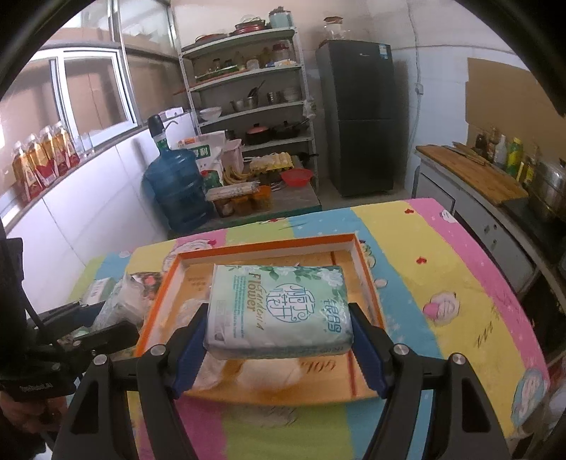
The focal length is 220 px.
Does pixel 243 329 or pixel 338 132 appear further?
pixel 338 132

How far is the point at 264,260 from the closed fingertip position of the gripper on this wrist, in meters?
0.219

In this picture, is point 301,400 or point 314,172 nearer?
point 301,400

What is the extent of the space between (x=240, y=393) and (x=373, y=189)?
2102 mm

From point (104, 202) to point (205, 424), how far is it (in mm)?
801

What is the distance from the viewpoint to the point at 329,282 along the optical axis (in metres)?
0.118

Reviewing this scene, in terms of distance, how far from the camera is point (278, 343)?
9.4 cm

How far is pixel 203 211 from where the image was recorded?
1047 millimetres

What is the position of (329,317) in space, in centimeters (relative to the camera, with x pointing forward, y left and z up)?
(10.2, -2.4, -3.5)

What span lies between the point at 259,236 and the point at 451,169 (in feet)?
2.847

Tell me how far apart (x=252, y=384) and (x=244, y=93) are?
88.85 inches

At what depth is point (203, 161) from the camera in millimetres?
1214

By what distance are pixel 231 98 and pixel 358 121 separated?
121.9 cm

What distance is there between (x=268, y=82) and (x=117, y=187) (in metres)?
1.758

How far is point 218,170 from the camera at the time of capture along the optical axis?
1.280 meters

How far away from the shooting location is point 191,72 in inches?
55.16

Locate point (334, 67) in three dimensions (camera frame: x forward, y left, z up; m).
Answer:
(1.202, -0.420, 1.387)

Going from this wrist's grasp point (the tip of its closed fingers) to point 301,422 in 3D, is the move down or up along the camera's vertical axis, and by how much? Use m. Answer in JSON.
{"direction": "down", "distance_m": 0.140}

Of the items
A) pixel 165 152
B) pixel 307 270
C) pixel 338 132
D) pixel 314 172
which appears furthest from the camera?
pixel 314 172

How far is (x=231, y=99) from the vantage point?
173.2 cm

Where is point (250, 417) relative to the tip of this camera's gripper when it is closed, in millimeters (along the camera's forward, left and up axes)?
(47, 33, -142)

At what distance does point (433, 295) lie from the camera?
241mm

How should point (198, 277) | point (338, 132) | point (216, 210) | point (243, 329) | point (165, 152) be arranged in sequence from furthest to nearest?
1. point (338, 132)
2. point (216, 210)
3. point (165, 152)
4. point (198, 277)
5. point (243, 329)

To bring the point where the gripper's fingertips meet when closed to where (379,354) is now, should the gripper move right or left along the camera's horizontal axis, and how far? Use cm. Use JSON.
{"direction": "right", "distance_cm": 3.8}

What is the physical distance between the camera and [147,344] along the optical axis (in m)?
0.234

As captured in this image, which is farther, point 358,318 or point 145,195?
point 145,195

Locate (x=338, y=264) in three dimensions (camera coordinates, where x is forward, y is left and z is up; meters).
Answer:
(0.316, -0.087, -0.025)
